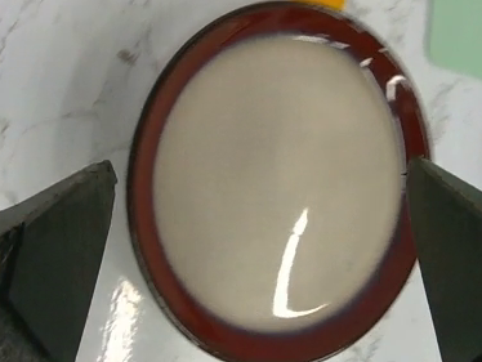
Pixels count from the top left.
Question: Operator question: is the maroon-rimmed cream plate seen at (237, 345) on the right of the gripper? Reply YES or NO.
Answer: NO

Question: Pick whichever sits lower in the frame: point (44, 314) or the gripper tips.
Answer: point (44, 314)

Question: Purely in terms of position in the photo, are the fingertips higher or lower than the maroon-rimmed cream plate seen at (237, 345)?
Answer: higher

